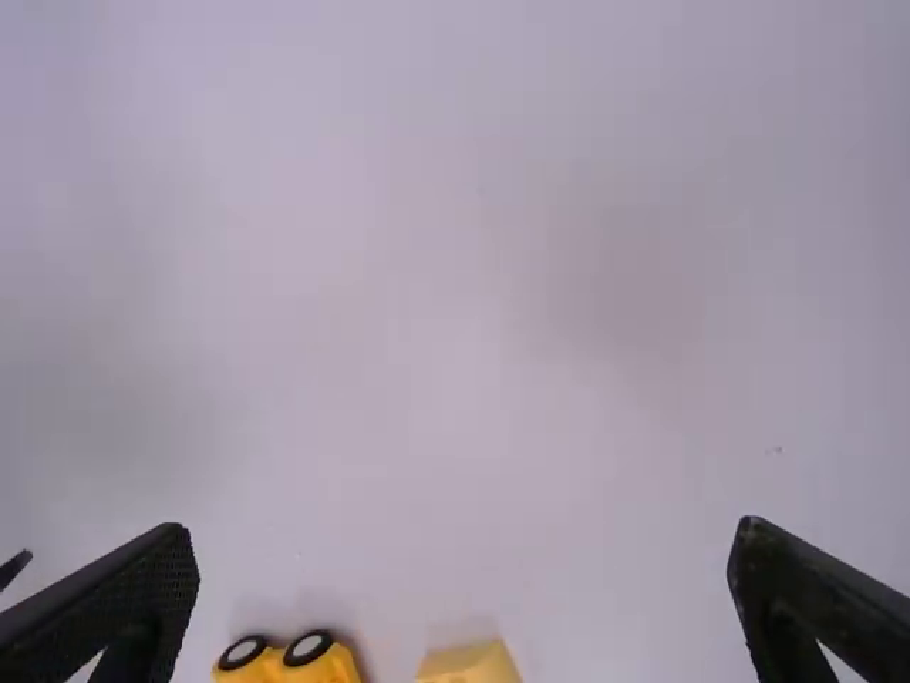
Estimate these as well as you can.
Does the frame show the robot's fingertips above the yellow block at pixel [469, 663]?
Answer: yes
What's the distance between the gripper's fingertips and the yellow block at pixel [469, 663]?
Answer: 22.8 centimeters
